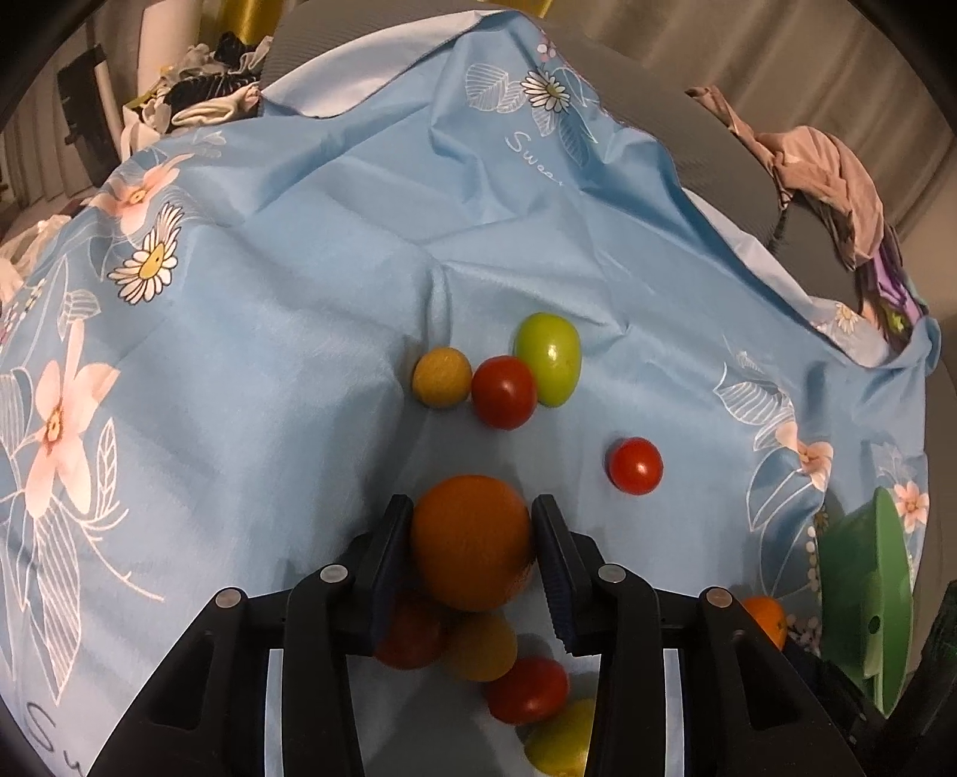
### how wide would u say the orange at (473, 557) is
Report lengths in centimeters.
3.5 cm

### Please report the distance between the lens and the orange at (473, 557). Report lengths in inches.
3.8 in

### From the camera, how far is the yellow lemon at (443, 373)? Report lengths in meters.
0.147 m

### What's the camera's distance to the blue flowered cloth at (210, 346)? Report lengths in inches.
5.1 in

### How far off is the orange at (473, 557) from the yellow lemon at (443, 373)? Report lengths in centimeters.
7.6 cm

